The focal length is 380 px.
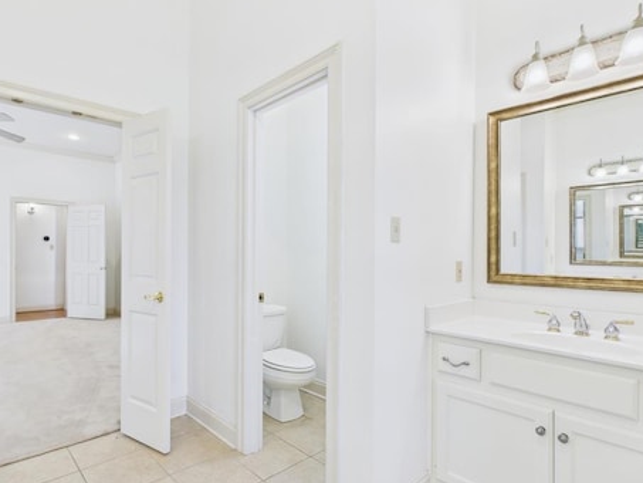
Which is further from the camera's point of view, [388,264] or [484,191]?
[484,191]

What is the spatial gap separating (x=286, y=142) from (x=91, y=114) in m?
1.68

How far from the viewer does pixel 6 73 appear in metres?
1.94

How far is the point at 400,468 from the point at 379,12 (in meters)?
1.95

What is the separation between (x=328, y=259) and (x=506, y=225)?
1.10 m

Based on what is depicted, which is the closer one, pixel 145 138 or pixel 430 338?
pixel 430 338

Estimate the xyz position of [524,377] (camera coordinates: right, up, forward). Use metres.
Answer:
(0.80, -0.56, 1.63)

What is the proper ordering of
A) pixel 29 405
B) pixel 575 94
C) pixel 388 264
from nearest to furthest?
pixel 388 264, pixel 575 94, pixel 29 405

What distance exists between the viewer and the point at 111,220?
6.57 metres

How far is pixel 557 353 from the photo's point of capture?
1556 millimetres

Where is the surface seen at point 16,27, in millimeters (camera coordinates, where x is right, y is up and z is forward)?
(-1750, 1218, 1984)

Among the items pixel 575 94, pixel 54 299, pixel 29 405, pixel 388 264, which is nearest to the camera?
pixel 388 264

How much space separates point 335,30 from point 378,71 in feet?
1.13

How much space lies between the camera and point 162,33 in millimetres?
2640

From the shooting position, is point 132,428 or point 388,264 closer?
point 388,264

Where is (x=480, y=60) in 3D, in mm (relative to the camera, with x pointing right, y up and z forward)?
(868, 1014, 2320)

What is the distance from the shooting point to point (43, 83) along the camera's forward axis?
6.83 ft

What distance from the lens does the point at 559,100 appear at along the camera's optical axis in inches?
81.2

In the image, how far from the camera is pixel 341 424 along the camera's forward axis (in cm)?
165

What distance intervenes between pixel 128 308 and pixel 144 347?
278 millimetres

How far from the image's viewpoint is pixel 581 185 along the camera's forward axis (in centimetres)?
206

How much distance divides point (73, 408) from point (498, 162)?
3.30 metres

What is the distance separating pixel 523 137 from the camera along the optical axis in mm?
2204
